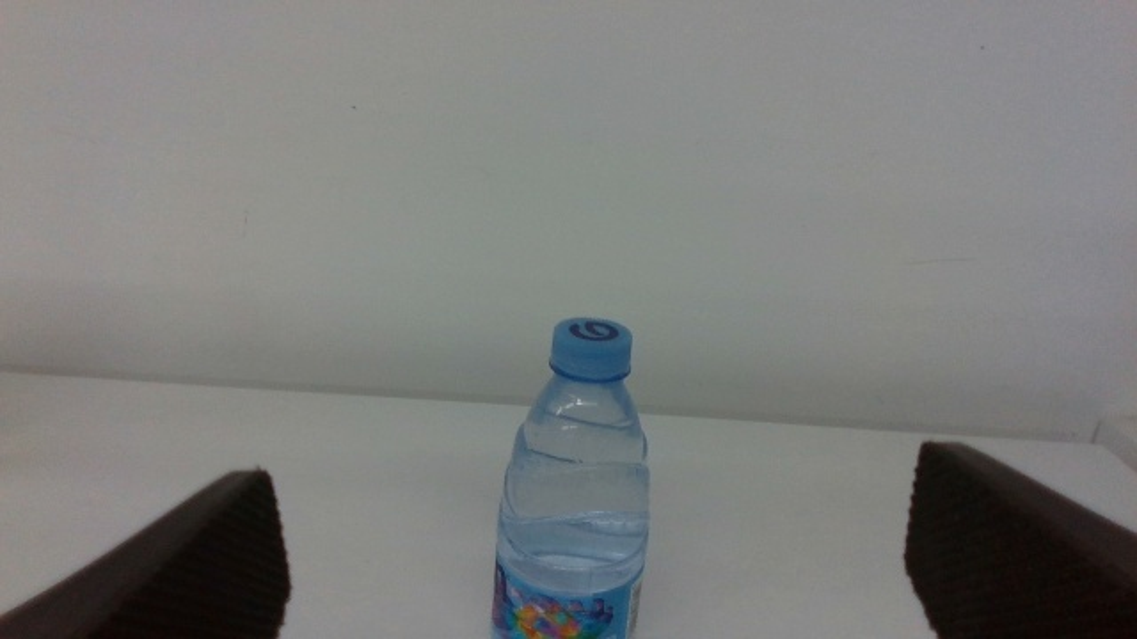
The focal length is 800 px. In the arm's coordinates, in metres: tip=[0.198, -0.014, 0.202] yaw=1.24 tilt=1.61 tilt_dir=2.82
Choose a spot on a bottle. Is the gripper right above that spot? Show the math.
Bottle: at (574, 494)
Going straight down, the gripper lands: below the picture
Error right in the picture ≈ 0.008 m
Error up in the picture ≈ 0.206 m
Picture right, in the arm's axes = (cos(yaw), sin(yaw)) = (cos(1.24), sin(1.24)) = (0.325, 0.946)
Picture up, in the arm's axes = (-sin(yaw), cos(yaw)) = (-0.946, 0.325)
Move = error right × picture right + error up × picture up = 0.008 × (0.325, 0.946) + 0.206 × (-0.946, 0.325) = (-0.192, 0.075) m
Target = tip + move = (0.198, -0.014) + (-0.192, 0.075) = (0.006, 0.061) m
Distance to move = √((-0.192)² + 0.075²) = 0.206 m
Lined up (within 0.02 m)? 0.206 ≥ 0.02, so no
